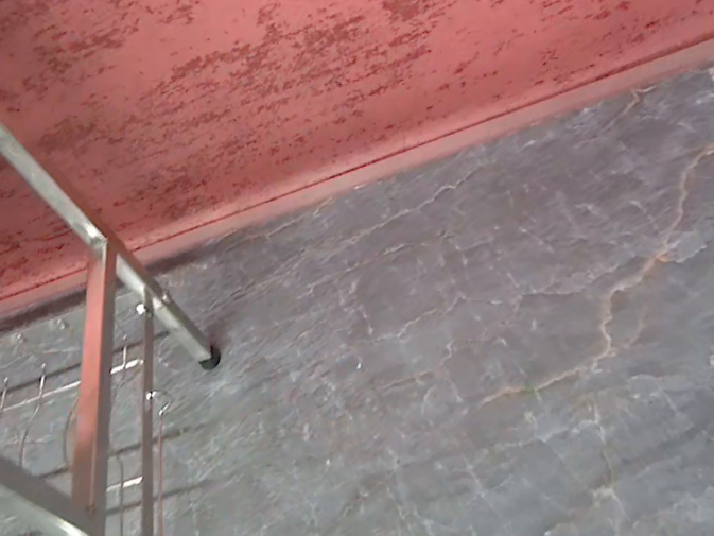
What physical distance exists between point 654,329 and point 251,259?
280 mm

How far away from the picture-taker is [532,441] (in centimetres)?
43.4

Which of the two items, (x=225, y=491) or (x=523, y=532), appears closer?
(x=523, y=532)

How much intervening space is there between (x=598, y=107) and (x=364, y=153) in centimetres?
17.4

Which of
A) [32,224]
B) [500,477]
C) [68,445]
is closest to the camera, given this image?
[500,477]

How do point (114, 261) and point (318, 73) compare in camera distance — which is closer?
point (114, 261)

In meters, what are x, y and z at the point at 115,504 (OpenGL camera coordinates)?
(-0.168, -0.150, -0.482)

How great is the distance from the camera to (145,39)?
0.464 metres

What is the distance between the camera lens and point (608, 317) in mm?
461

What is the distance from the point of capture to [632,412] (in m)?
0.429

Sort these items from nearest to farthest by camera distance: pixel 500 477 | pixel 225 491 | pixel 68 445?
1. pixel 500 477
2. pixel 225 491
3. pixel 68 445

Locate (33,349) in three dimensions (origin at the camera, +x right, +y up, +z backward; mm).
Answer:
(-276, -64, -578)

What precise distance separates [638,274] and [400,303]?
5.75 inches

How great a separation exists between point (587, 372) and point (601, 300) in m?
0.045

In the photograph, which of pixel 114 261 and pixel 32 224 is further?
pixel 32 224

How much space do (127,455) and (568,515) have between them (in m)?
0.287

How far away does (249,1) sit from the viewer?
46.0 centimetres

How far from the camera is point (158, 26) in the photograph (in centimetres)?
45.9

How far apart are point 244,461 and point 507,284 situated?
0.203 meters

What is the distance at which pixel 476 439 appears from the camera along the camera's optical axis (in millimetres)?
443

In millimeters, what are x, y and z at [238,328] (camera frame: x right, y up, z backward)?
(-92, -41, -532)

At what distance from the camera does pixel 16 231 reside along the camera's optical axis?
1.903 feet

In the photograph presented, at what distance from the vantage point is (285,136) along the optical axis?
22.04 inches
